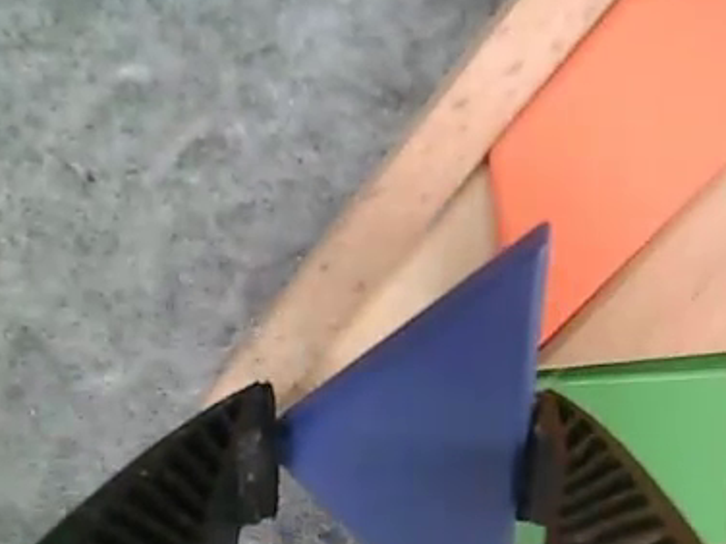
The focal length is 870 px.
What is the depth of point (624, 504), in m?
0.100
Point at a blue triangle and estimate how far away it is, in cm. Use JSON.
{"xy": [429, 444], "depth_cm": 11.7}
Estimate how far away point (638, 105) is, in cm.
11.7
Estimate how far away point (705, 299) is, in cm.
12.9
